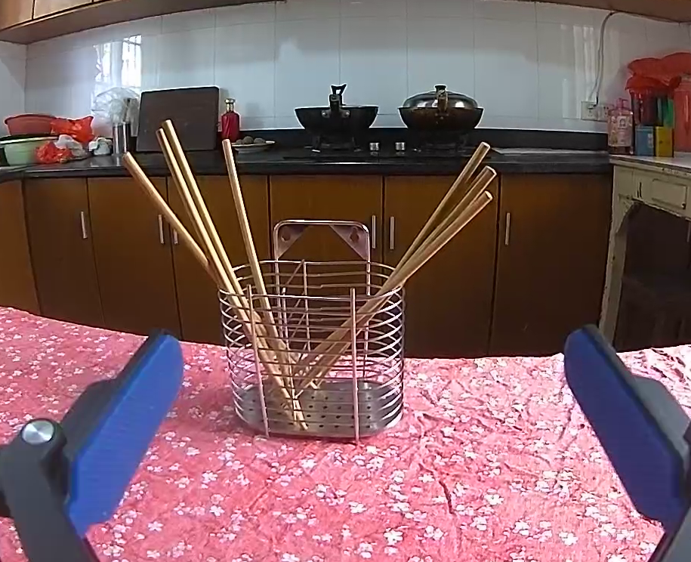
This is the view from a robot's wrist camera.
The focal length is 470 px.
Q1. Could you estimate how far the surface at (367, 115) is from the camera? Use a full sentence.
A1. Looking through the camera, the surface at (367, 115) is about 157 centimetres away.

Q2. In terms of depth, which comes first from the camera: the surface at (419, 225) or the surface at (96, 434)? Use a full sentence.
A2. Looking at the surface at (419, 225) and the surface at (96, 434), the camera sits closer to the surface at (96, 434).

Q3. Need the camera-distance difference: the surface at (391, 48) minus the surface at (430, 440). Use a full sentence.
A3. The front-to-back separation from the surface at (430, 440) back to the surface at (391, 48) is 141 centimetres.

